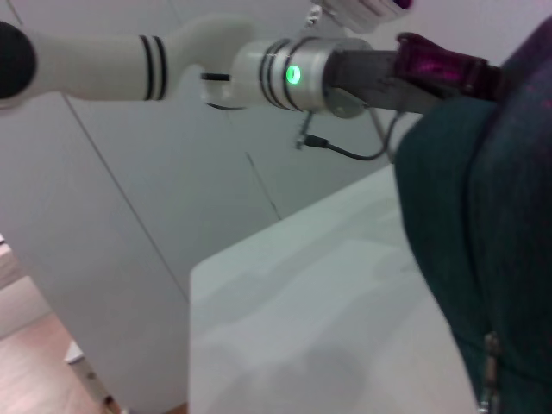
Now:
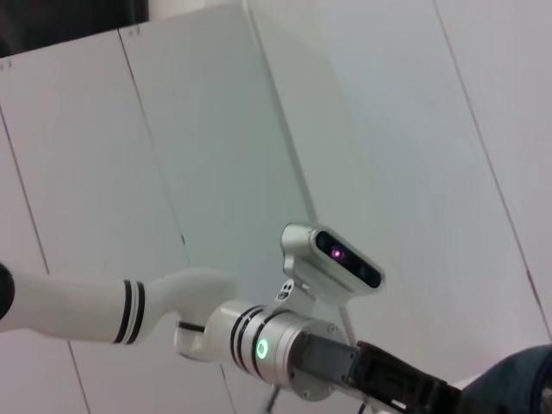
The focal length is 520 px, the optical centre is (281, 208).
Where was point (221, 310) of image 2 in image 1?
[243, 54]
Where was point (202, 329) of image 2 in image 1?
[227, 77]
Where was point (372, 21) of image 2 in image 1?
out of view
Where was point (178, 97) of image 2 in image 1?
out of view
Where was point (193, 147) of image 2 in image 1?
out of view
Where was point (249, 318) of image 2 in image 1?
[274, 55]
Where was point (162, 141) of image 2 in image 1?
out of view
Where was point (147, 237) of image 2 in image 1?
[145, 27]
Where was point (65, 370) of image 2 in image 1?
[101, 170]
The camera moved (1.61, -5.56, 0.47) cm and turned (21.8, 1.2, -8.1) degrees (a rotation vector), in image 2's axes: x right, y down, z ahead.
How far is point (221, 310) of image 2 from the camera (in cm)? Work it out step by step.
Match in image 1: (243, 54)
Lens distortion: small
Without the rotation = (243, 54) rotated by (-21.8, -1.2, 8.1) degrees = (241, 251)
Shift in y = 251 − 310 = -59 px
Pixels from centre = 251 − 208 = 43 px
Depth = (focal length × move down − pixels from centre × move ahead) / shift = (520 × (-5.56) − 43 × 0.47) / (-59) = (-2891.2 − 20.21) / (-59) = -2911.41 / (-59) = 49.3 cm
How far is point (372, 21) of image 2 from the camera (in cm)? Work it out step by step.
Match in image 1: out of view, so can't triangulate
Depth by eye ≈ 77.2 cm
